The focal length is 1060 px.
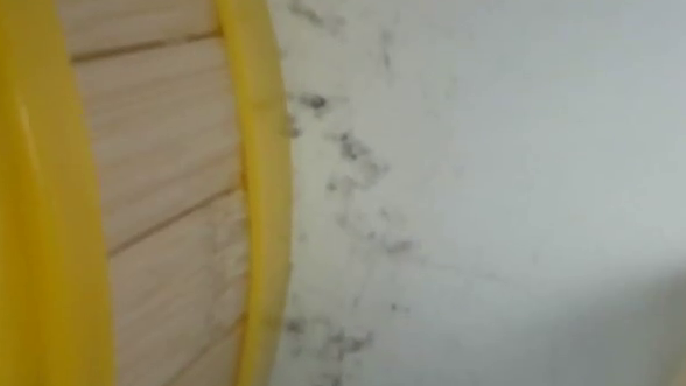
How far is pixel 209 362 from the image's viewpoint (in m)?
0.126

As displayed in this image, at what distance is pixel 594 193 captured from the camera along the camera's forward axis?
136 mm

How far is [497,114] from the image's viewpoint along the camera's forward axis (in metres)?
0.137

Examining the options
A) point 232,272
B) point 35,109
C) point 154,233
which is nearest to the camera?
point 35,109

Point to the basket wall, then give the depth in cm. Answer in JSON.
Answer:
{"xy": [14, 219], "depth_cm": 8.4}

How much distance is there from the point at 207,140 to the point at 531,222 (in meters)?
0.045

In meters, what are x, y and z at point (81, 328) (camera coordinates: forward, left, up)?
(0.088, 0.020, -0.011)

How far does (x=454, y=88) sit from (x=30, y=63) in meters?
0.065

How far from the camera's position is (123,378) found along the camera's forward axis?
10.2 centimetres

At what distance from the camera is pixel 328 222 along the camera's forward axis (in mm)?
146

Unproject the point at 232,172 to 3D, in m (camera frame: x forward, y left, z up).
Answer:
(0.126, 0.012, 0.002)

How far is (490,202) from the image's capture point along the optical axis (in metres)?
0.140

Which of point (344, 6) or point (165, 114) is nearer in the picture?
point (165, 114)

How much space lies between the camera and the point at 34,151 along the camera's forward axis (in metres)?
0.084

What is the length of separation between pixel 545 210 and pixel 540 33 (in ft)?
0.076

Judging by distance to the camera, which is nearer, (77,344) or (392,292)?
(77,344)

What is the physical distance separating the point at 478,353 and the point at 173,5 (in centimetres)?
6.2

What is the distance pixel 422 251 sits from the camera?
144mm
